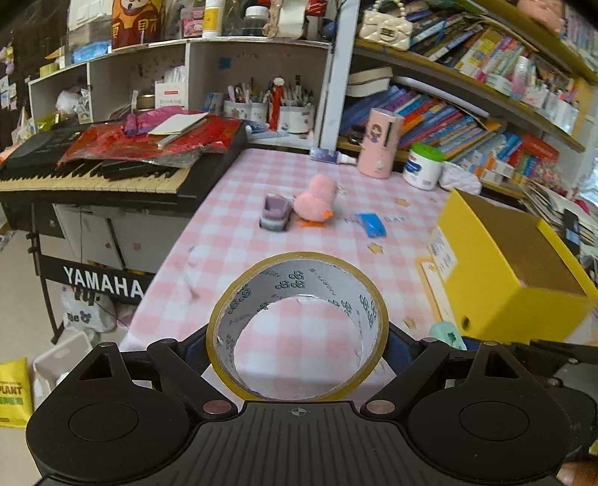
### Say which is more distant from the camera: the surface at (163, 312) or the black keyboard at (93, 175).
black keyboard at (93, 175)

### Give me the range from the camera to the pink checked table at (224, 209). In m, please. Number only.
0.458

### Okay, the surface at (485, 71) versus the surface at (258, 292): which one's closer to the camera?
surface at (258, 292)

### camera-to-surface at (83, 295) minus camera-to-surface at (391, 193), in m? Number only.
0.292

